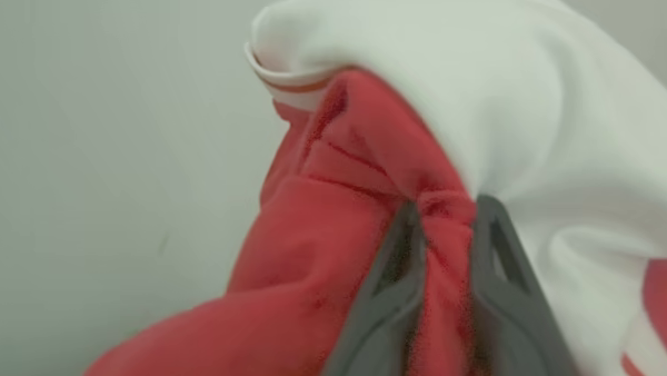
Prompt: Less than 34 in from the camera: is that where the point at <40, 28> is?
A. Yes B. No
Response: A

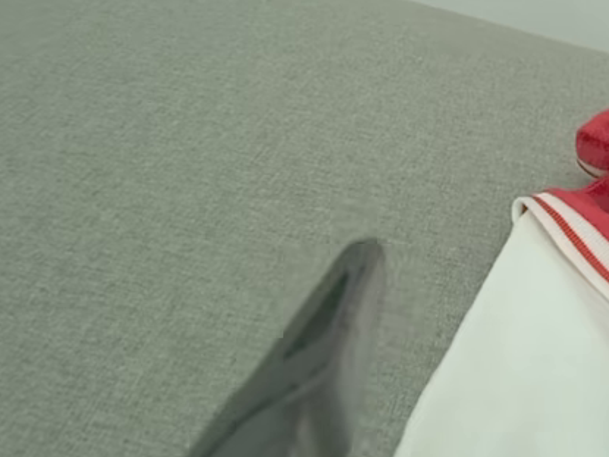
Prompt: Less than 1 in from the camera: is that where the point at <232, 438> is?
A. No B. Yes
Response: A

